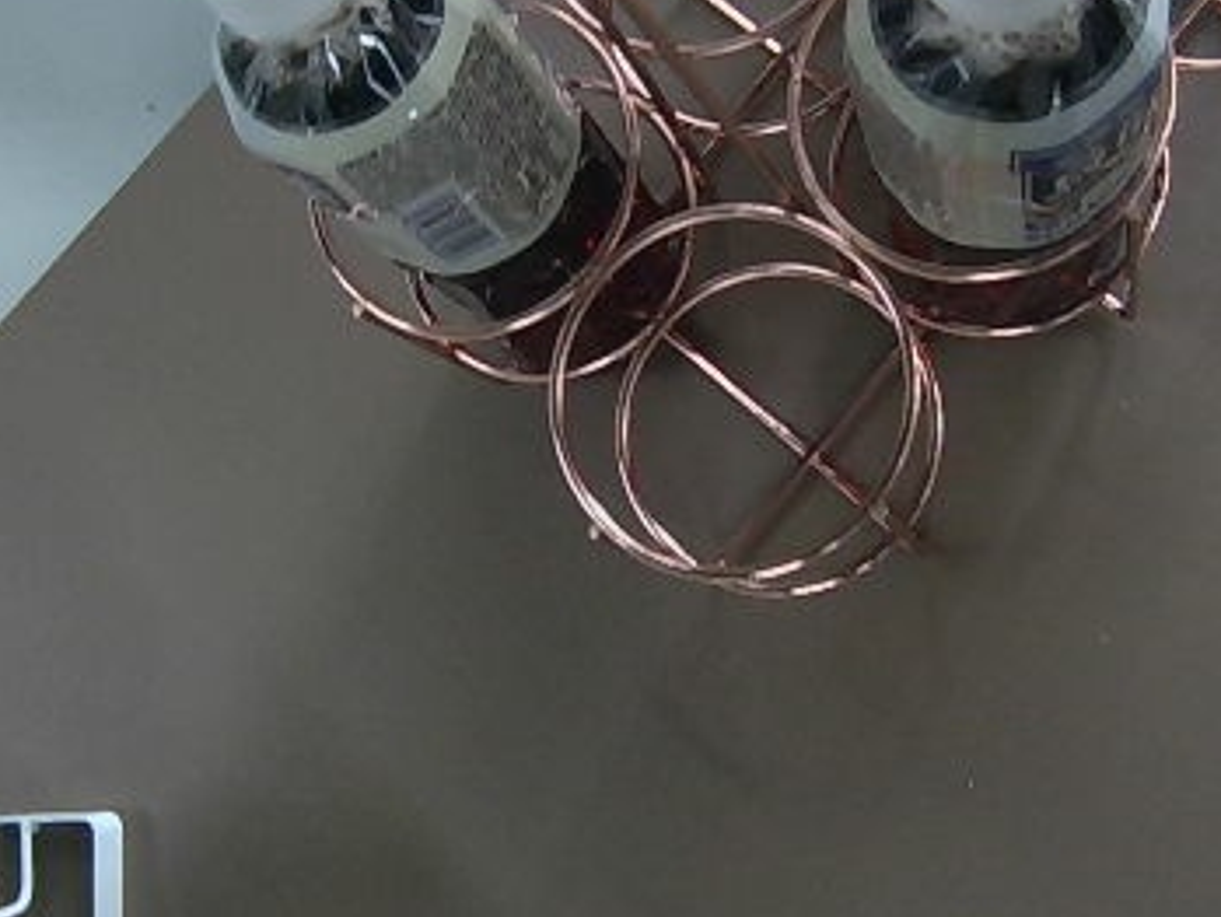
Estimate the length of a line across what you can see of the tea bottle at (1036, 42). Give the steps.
True size ≈ 5.9 cm
Opposite edges: (844, 42), (1166, 42)
Apparent size = 1166 - 844 = 322 px
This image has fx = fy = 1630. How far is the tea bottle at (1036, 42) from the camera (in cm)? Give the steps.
Depth = focal length × true size / apparent size = 1630 × 5.9 / 322 = 29.9 cm
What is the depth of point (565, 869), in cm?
47.7
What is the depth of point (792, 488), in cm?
47.7
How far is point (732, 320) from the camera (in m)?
0.491
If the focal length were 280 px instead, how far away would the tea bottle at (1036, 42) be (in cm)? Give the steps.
Depth = focal length × true size / apparent size = 280 × 5.9 / 322 = 5.1 cm
